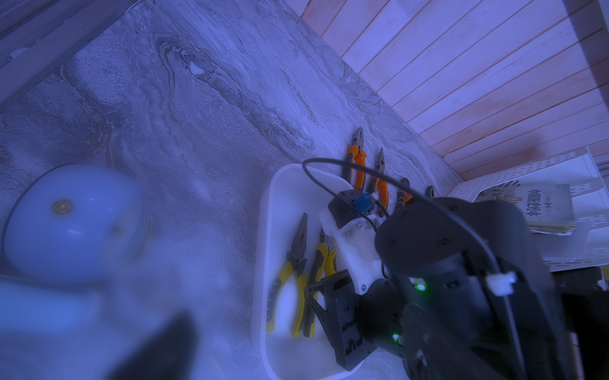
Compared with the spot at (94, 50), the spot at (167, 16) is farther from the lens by 61 mm.
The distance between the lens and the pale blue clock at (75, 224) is 143 mm.
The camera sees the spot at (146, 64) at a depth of 286 mm.
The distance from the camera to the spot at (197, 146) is 293 mm.
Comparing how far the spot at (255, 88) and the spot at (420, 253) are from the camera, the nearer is the spot at (420, 253).
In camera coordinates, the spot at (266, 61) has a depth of 402 mm.
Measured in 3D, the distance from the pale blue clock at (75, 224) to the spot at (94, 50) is 237 mm.
